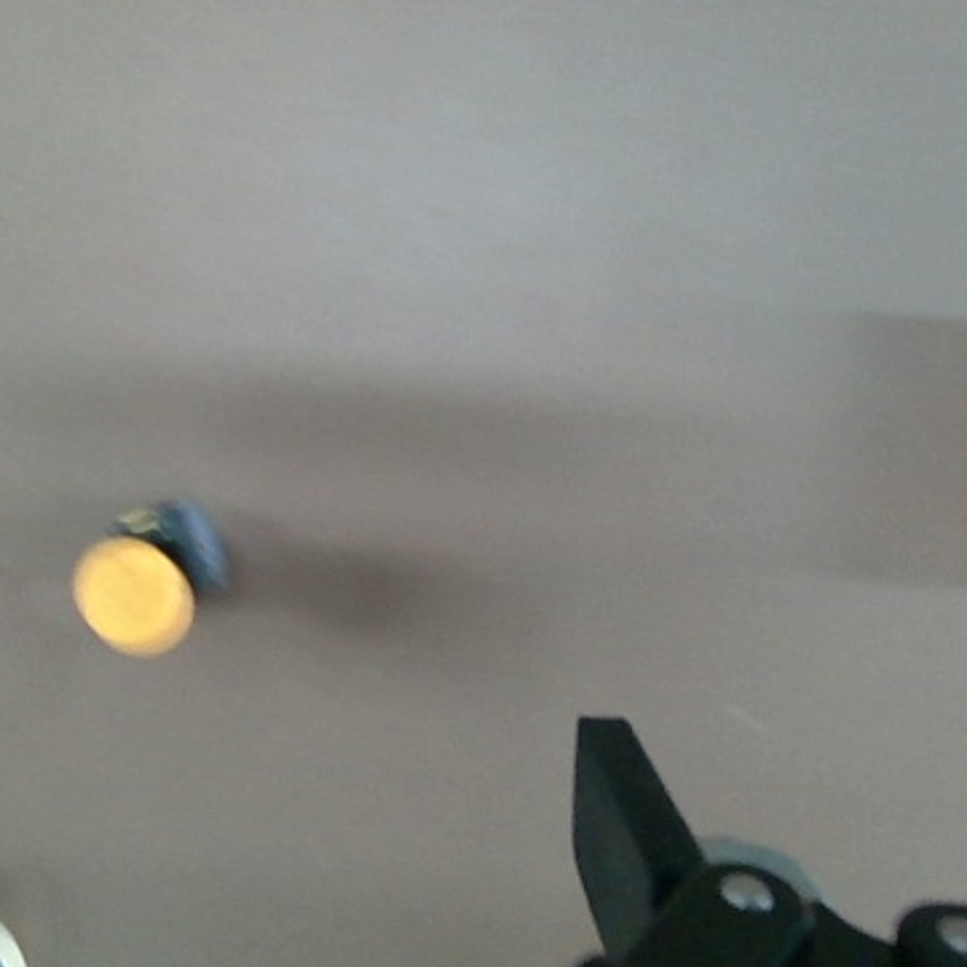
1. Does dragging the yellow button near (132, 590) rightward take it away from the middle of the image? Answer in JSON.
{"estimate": "no"}
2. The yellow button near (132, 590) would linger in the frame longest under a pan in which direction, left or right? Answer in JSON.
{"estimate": "left"}
